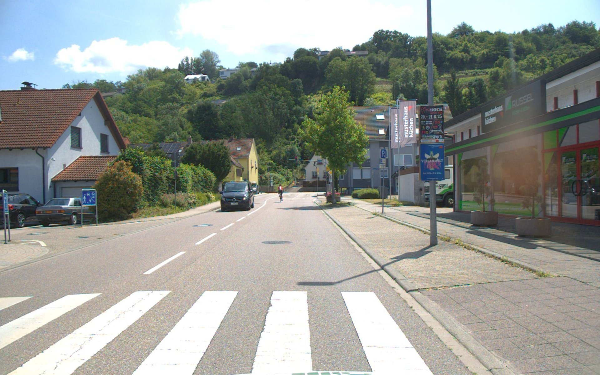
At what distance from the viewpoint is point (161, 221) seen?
78.2 ft

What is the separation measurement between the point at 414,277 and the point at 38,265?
7.64 m

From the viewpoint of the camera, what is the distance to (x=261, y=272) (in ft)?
29.3

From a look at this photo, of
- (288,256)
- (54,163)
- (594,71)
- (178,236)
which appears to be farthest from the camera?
(54,163)

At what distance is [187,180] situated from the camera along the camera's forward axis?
3807 cm

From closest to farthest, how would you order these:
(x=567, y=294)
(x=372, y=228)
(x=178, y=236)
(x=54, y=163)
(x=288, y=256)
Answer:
(x=567, y=294) → (x=288, y=256) → (x=178, y=236) → (x=372, y=228) → (x=54, y=163)

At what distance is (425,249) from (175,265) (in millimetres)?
5568

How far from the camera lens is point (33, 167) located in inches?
1159

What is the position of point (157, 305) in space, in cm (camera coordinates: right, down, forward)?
(-183, 144, 628)

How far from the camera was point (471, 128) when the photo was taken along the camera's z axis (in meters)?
23.8

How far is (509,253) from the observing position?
9.83 metres

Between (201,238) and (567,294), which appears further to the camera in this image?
(201,238)

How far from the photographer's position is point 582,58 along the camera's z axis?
43.2 ft

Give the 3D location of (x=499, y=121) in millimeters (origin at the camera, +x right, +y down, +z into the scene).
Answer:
(5769, -1782, 14990)

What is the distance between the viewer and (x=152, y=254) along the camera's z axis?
453 inches

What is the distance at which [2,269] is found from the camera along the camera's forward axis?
33.3 ft

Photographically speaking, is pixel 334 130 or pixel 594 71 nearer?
pixel 594 71

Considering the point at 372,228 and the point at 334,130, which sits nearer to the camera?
the point at 372,228

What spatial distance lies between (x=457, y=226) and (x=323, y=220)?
7.96m

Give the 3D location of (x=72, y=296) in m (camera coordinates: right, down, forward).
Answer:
(-3.32, 1.53, 7.20)

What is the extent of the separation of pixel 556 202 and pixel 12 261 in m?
15.9

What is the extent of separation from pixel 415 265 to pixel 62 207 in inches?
830

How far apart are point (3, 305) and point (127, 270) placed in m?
2.69
